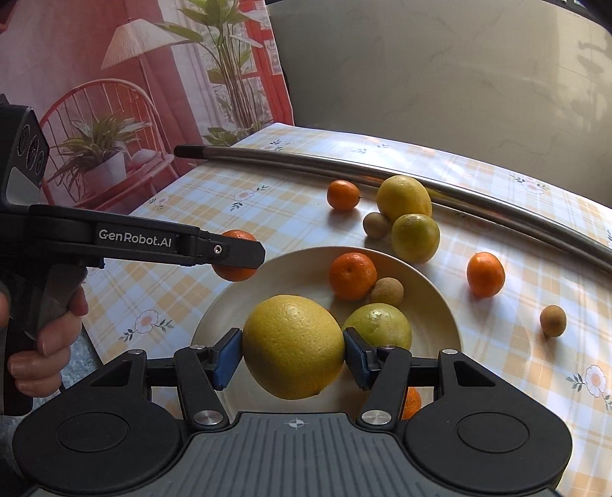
Grasp planning: width of the large yellow citrus near (292, 340)? Measure in cm. Answer in JSON.
=> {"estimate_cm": 4.5}
which of the large yellow citrus near (292, 340) and the long steel rod does the camera see from farther away
Answer in JSON.
=> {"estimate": "long steel rod"}
Checking: how far is the orange near (485, 270) from my camera right now? Measure in cm. Answer in JSON.
=> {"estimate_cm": 20.4}
What's the as-the-crow-flies distance from the orange near (485, 270) to the long steel rod near (477, 204)? Measure in cm. Answer in JSON.
=> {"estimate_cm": 11.3}
